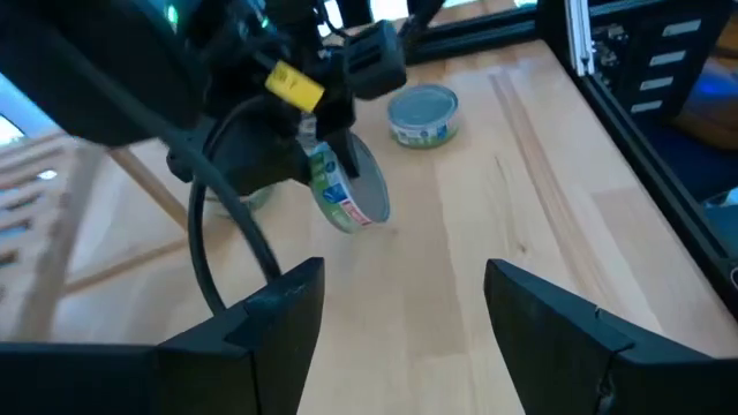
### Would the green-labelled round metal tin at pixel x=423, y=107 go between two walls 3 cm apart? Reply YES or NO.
NO

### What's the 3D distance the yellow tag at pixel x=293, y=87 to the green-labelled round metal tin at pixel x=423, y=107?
24.8 cm

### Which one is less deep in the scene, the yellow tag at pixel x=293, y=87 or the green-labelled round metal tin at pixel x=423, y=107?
the yellow tag

